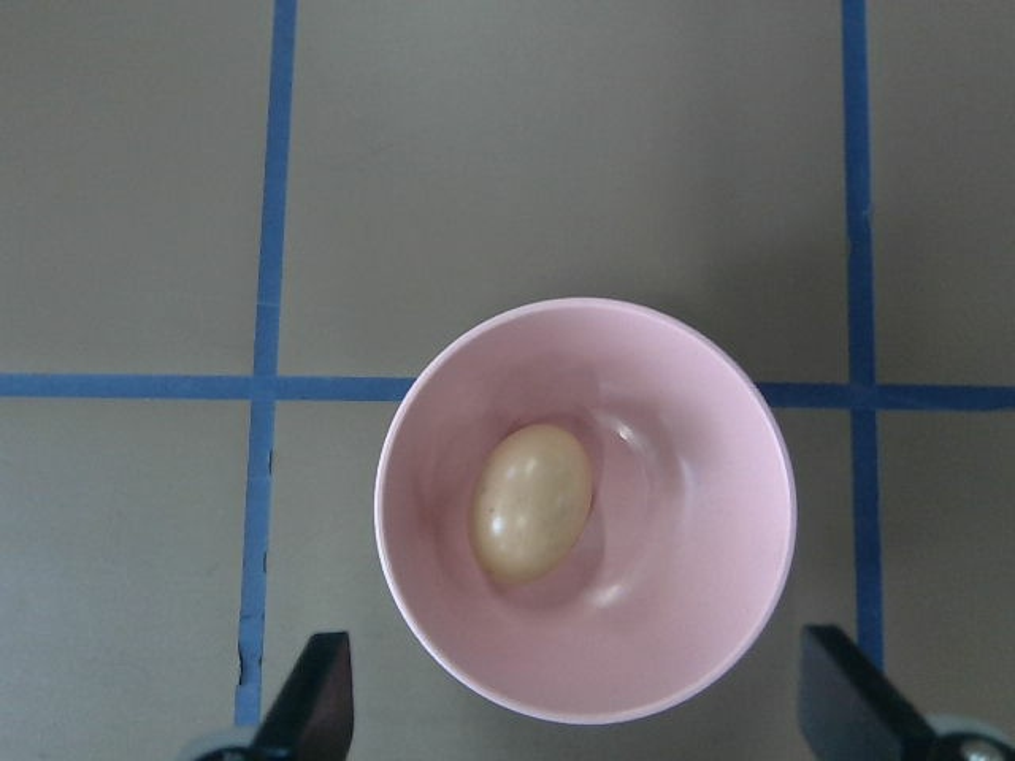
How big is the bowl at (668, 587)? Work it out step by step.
True size ≈ 13.5 cm
Edges: (585, 298), (585, 723)
Apparent size = 723 - 298 = 425 px
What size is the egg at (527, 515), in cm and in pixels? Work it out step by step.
True size ≈ 6.0 cm
Edges: (505, 582), (556, 427)
Apparent size = sqrt((556 - 505)^2 + (582 - 427)^2) = 163 px
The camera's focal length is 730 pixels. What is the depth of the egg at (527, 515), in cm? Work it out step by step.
Depth = focal length * true size / apparent size = 730 * 6.0 / 163 = 26.9 cm
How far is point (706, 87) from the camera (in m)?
0.299
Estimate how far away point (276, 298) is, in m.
0.303
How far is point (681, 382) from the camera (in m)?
0.255
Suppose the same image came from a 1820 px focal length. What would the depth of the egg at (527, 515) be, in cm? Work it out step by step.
Depth = focal length * true size / apparent size = 1820 * 6.0 / 163 = 67.0 cm
